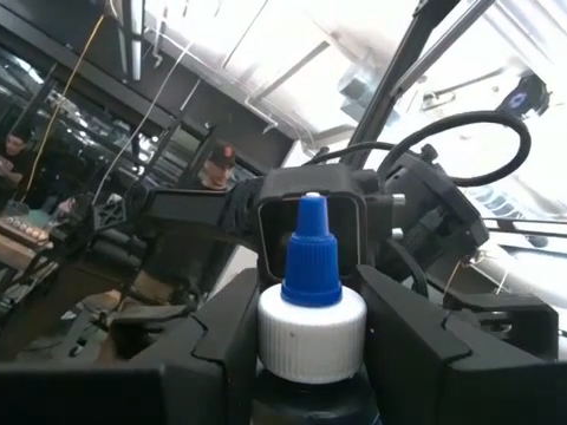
Distance from the surface at (356, 64) to the surface at (307, 61) in metres? Number only. Answer: 0.67
Distance from the surface at (438, 99) to the white collar at (311, 380) in metres? Number only. Answer: 3.22
Distance from the surface at (41, 131) to the surface at (58, 133) in metres? Number only. Answer: 0.16
Distance from the surface at (345, 28) to the surface at (297, 54) in metres? Number only. Answer: 0.73
What's nearer the camera in this picture, the white collar at (311, 380) or the surface at (297, 54)? Answer: white collar at (311, 380)
When you look at this photo, can you tell me which of the two, the surface at (58, 133) or the surface at (438, 99), is positioned farther away from the camera that took it? Answer: surface at (58, 133)
